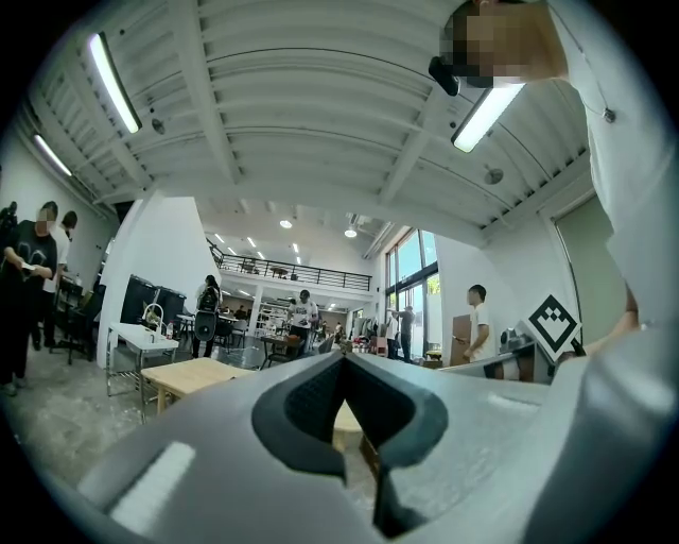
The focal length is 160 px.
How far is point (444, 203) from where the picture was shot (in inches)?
72.25

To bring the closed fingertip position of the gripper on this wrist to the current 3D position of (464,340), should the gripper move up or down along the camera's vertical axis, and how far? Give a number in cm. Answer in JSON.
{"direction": "down", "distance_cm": 99.2}

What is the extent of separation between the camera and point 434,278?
3943 millimetres

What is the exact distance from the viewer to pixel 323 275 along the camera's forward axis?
653.6 cm

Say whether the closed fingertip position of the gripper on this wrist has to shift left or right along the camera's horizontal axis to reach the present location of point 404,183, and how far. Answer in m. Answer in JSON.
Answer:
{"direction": "right", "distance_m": 0.742}

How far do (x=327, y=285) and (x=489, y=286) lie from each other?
5.33 meters

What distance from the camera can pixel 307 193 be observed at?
1.77m

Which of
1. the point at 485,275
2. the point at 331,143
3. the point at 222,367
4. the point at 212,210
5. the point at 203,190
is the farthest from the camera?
the point at 212,210

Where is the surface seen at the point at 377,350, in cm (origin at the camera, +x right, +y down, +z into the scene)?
(125.9, 267.0, 517.3)

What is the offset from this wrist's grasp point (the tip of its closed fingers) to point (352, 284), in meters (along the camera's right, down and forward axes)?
(0.491, 0.410, 6.551)

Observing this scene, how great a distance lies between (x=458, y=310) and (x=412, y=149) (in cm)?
281.9

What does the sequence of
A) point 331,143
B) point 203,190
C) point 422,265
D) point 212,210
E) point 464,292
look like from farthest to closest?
point 212,210, point 422,265, point 464,292, point 203,190, point 331,143

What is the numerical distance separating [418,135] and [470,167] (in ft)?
2.71

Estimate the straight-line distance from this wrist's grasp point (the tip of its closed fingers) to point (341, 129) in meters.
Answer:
1.73

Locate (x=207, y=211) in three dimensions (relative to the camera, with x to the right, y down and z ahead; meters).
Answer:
(-6.834, -3.142, 6.516)

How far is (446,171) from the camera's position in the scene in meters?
1.39

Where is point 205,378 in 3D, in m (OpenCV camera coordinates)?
(-0.929, 0.725, 0.780)

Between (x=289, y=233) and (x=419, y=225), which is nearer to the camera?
(x=419, y=225)

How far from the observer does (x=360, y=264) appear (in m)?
7.00

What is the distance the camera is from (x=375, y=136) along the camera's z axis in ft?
3.95

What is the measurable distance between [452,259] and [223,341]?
5.99m

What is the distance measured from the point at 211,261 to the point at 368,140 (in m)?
5.33

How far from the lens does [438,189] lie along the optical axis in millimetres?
1653

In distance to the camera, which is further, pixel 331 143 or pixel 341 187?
pixel 341 187

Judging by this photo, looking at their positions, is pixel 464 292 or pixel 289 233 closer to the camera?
pixel 464 292

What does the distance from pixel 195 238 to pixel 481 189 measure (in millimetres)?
5813

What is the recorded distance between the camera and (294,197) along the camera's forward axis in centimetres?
174.7
